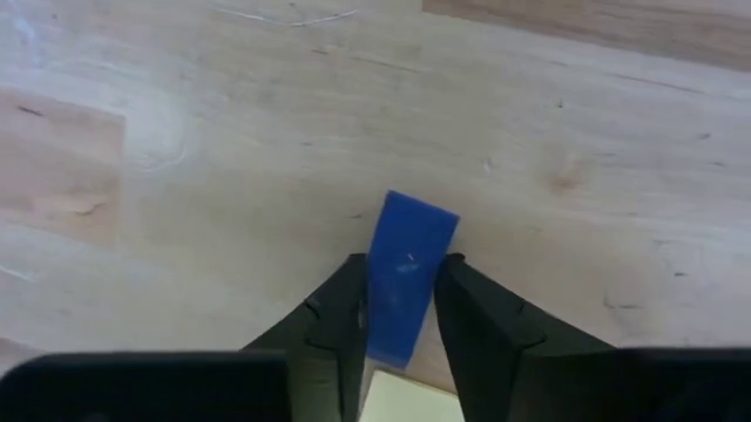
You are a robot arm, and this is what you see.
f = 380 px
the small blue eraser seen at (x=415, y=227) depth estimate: 9 centimeters
